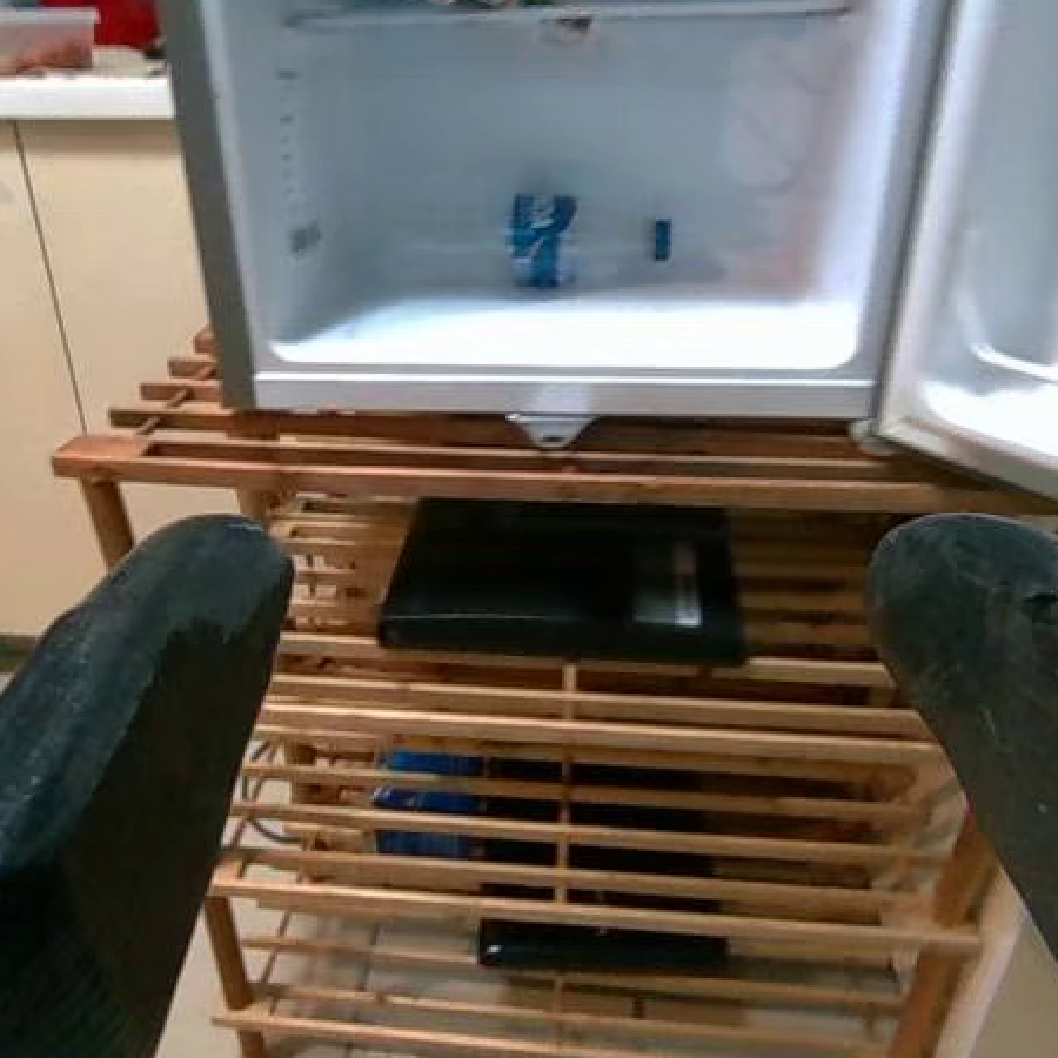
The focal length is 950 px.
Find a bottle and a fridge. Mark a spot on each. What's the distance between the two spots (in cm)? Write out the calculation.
Bottle: pixel (539, 240), depth ≈ 67.9 cm
Fridge: pixel (553, 163), depth ≈ 69.5 cm
Offset across the image ≈ 6.2 cm
Depth offset = 69.5 - 67.9 = 1.6 cm
Total distance = √(offset across the image² + depth offset²) = √(6.2² + 1.6²) = 6.4 cm
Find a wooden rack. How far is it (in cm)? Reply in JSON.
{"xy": [553, 483], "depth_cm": 53.2}
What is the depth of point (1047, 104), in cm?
38.4
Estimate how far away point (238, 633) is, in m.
0.083
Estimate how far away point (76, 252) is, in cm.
101.5
